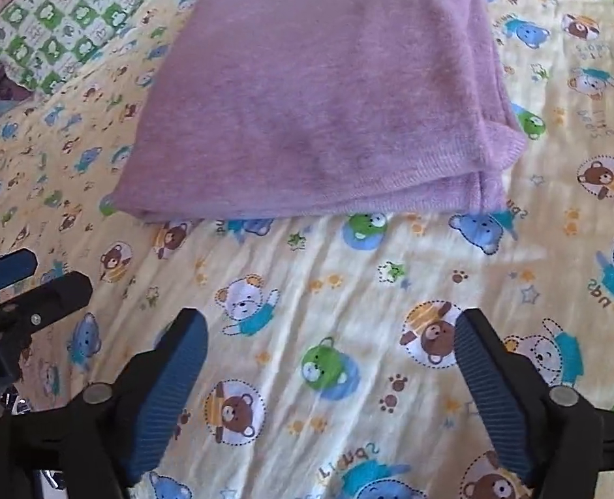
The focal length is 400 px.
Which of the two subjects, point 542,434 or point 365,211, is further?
point 365,211

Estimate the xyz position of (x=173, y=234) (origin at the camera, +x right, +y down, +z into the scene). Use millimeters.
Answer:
(-85, -8, 246)

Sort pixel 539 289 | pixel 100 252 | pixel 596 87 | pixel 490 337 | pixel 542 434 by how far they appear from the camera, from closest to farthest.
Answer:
1. pixel 542 434
2. pixel 490 337
3. pixel 539 289
4. pixel 596 87
5. pixel 100 252

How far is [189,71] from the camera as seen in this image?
217mm

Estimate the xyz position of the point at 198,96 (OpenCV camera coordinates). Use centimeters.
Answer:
(-6.3, -8.6, 21.3)

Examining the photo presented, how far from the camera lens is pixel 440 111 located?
0.14m

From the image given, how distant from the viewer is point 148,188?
0.23 m

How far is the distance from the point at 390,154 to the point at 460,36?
0.07 meters

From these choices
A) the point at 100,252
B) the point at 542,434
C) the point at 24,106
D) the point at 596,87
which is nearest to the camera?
the point at 542,434

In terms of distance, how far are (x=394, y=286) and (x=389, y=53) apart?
10.9 cm

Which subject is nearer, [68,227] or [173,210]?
[173,210]

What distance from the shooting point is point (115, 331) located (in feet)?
0.73

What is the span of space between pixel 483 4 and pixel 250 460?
288 millimetres

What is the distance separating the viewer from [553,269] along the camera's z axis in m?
0.15

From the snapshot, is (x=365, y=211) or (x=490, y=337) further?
(x=365, y=211)

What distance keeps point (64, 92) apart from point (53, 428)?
558mm

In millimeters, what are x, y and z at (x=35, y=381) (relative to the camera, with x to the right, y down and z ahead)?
(-198, 101, 235)

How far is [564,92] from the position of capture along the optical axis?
0.20 m

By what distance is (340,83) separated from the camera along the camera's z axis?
17.2cm

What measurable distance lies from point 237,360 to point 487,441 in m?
0.12

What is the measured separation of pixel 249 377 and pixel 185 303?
60mm

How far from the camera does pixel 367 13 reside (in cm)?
18.7

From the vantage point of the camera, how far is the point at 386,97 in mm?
158
